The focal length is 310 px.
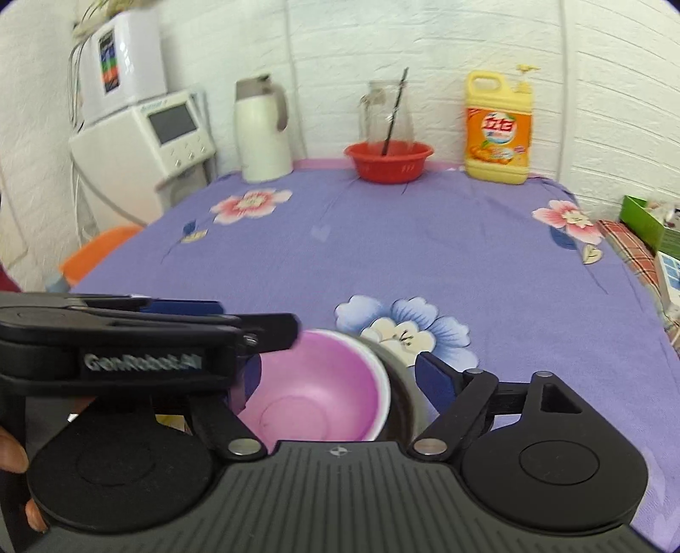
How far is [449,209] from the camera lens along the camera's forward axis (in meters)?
0.491

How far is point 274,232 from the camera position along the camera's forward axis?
1.566ft

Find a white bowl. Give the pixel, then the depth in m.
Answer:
(382,397), 0.168 m

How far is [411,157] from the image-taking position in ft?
1.841

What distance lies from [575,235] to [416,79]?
0.492 meters

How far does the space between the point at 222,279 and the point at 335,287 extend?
147 millimetres

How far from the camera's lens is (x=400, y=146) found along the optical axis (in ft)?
1.976

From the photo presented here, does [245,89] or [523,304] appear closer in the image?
[523,304]

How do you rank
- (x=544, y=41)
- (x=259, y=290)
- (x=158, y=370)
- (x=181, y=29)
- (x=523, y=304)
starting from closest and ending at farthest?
(x=158, y=370)
(x=523, y=304)
(x=259, y=290)
(x=544, y=41)
(x=181, y=29)

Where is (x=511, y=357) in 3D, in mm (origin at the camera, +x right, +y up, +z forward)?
(148, -70, 238)

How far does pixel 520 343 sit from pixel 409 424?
0.155 metres

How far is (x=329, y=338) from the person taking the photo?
21.0 centimetres

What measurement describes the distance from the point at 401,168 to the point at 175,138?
0.585 meters

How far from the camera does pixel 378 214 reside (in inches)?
19.61

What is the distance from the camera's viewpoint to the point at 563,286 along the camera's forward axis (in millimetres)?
302

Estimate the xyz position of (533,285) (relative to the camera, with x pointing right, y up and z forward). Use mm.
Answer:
(218, -10, 311)

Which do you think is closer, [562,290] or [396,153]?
[562,290]

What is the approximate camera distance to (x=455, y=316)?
29.1 centimetres
